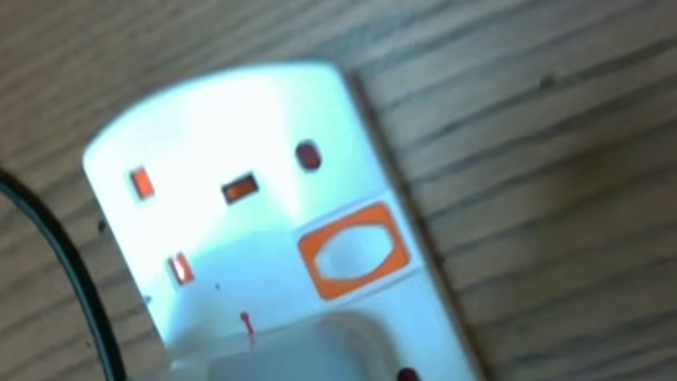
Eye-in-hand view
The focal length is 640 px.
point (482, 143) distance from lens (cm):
15.6
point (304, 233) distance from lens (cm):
14.0
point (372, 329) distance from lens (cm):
13.9
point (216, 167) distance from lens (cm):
14.3
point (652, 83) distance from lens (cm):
14.8
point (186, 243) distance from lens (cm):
14.6
